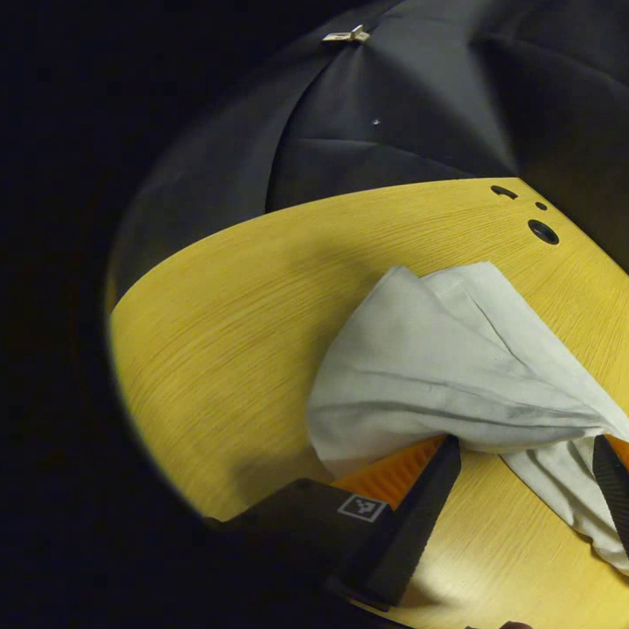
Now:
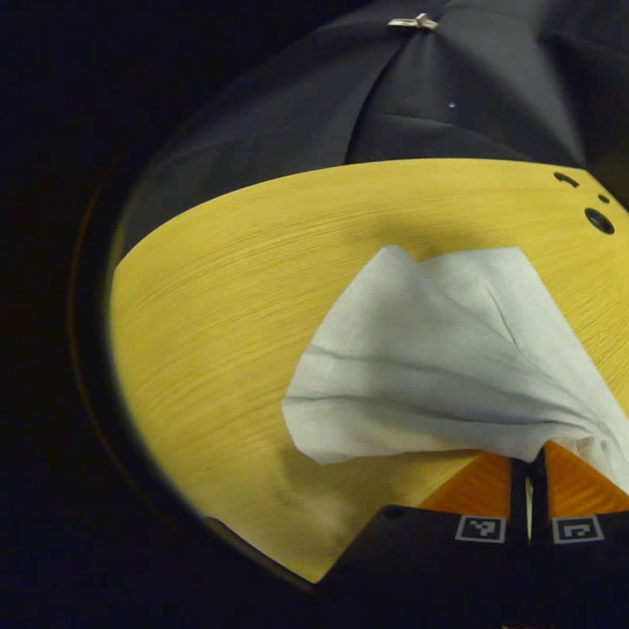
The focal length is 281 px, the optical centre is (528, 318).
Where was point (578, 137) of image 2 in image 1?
[509, 145]
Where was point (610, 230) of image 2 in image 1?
[555, 239]
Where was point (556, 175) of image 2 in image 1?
[494, 189]
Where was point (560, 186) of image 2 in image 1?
[500, 200]
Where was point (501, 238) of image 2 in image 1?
[463, 259]
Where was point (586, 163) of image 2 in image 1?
[519, 171]
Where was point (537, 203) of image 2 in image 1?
[485, 223]
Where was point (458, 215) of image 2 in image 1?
[421, 245]
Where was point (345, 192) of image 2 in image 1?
[304, 233]
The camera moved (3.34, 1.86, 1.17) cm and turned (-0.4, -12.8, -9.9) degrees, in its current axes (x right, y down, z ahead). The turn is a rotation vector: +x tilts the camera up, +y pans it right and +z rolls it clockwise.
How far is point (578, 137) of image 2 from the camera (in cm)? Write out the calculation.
Match in image 1: (509, 145)
Lens distortion: too large to triangulate
Estimated depth ~ 41.6 cm
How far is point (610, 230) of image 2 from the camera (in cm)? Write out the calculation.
Match in image 1: (555, 239)
Lens distortion: too large to triangulate
Estimated depth ~ 36.3 cm
